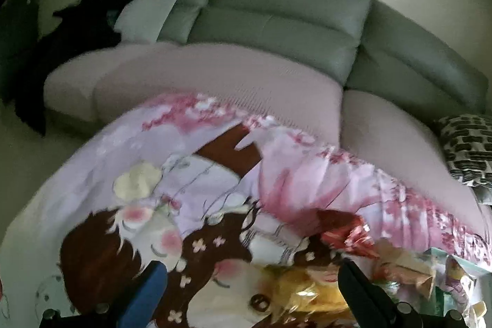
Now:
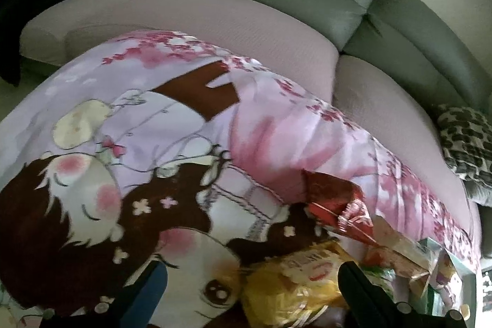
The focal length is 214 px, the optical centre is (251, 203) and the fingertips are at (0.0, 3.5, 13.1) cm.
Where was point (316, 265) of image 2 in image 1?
[327, 274]
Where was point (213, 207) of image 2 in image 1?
[252, 243]
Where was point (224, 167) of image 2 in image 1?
[257, 213]
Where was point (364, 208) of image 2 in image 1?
[366, 231]
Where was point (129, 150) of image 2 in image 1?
[184, 204]
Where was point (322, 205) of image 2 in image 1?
[333, 232]
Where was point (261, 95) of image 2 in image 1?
[279, 150]
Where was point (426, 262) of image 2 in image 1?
[427, 268]
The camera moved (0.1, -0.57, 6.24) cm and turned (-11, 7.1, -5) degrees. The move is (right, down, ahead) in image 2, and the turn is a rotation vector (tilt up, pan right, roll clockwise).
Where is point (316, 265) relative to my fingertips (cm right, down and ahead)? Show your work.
Match in image 1: (327, 274)
Lens distortion: too large to triangulate
Depth by eye ≈ 13.0 cm
Right of the camera ≈ 4.2 cm
Down from the camera ≈ 4.0 cm
From the fingertips = (right, down, depth) − fingertips = (4.2, 4.0, 13.0) − (0.0, 3.5, 13.1) = (4.2, 0.5, -0.1) cm
Between the fingers? maybe
